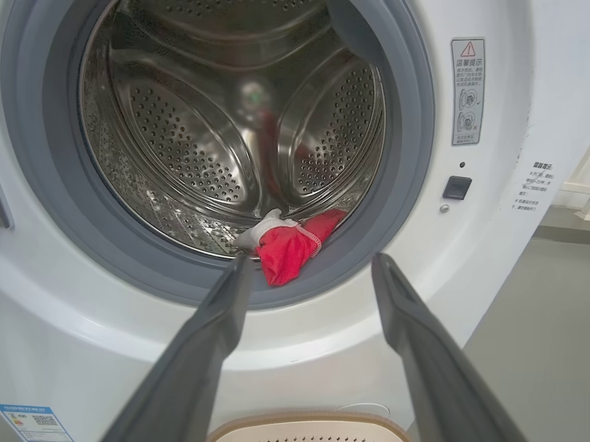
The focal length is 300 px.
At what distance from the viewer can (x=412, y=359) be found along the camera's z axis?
0.07 m

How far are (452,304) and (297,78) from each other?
462 mm

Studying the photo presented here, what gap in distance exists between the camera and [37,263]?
29.2 cm

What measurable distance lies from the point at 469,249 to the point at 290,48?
449 millimetres

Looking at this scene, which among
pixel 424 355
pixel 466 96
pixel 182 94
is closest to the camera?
pixel 424 355

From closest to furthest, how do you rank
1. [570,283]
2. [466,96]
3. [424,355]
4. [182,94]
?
[424,355]
[466,96]
[182,94]
[570,283]

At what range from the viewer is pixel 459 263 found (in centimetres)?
30.8

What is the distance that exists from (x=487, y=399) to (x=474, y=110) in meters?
0.26

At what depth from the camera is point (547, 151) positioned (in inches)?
9.83

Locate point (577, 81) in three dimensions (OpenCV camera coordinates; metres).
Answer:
(0.226, -0.112, 0.222)

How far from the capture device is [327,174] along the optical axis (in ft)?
2.12

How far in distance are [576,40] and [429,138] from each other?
124mm

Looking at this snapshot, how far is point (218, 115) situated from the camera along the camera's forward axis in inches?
23.73

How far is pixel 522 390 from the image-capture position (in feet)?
2.04

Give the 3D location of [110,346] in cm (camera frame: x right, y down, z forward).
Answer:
(-20.5, 14.0, 33.1)

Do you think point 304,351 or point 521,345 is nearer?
point 304,351

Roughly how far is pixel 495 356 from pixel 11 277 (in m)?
0.93

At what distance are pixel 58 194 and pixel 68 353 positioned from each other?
192 millimetres

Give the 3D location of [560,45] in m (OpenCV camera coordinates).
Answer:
(0.198, -0.132, 0.208)

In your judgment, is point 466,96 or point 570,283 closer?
point 466,96

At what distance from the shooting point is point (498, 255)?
0.30 meters

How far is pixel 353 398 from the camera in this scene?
0.42 m

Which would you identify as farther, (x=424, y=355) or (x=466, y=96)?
(x=466, y=96)
